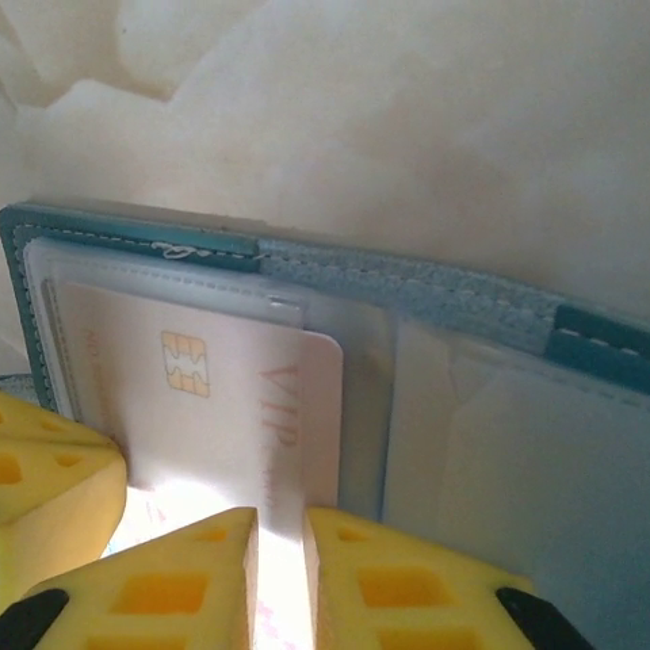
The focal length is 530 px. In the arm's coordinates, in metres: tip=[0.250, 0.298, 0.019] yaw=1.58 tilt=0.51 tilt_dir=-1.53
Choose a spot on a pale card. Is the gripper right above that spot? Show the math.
Pale card: pixel (233, 400)
Going straight down, the gripper lands at: (288, 526)
Error right in the image ≈ -0.011 m
Error up in the image ≈ 0.023 m
Image right, in the arm's axes = (cos(yaw), sin(yaw)) = (cos(1.58), sin(1.58)) = (-0.009, 1.000)
Image up, in the arm's axes = (-sin(yaw), cos(yaw)) = (-1.000, -0.009)
Move = error right * image right + error up * image up = -0.011 * (-0.009, 1.000) + 0.023 * (-1.000, -0.009) = (-0.023, -0.011) m
Target = tip + move = (0.250, 0.298) + (-0.023, -0.011) = (0.227, 0.287) m
Length of the move = sqrt((-0.023)^2 + (-0.011)^2) = 0.025 m
Lined up (within 0.02 m)? 0.025 >= 0.02, so no
